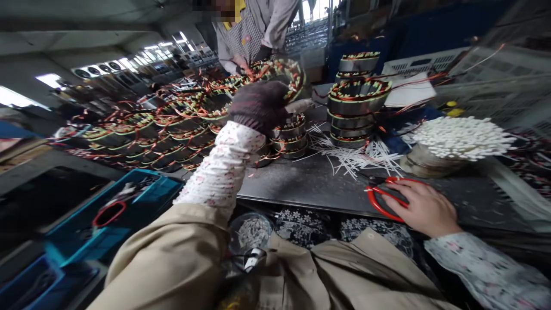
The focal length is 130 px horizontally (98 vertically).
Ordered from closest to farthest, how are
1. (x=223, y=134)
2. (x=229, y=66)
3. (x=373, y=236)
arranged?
(x=223, y=134) → (x=373, y=236) → (x=229, y=66)

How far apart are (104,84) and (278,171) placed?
605.4 centimetres

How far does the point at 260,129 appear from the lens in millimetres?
207

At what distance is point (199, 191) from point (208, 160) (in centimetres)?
6.6

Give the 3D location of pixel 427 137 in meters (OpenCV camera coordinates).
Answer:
(0.282, -0.045, 0.248)

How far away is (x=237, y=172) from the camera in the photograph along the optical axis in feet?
0.751

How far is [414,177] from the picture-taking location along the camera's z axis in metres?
0.327

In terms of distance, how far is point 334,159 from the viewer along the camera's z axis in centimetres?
41.7

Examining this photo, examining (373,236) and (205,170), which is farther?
(373,236)

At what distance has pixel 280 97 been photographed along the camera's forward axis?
19.3 cm

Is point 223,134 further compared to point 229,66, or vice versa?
point 229,66

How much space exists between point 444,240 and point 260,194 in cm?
36.1

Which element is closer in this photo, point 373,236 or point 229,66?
point 373,236

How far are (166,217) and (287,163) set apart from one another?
0.342m

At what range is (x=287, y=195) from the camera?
37.2 centimetres

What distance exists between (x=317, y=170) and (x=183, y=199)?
0.337m

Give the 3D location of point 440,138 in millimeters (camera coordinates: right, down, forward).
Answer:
(287, -40, 233)

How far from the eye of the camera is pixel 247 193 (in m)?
0.412

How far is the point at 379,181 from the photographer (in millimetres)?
336

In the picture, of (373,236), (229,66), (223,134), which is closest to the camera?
(223,134)

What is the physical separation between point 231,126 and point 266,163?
0.931 ft

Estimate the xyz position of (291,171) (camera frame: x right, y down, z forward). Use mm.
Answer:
(59, 65, 429)

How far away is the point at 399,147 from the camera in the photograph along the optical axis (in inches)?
14.23
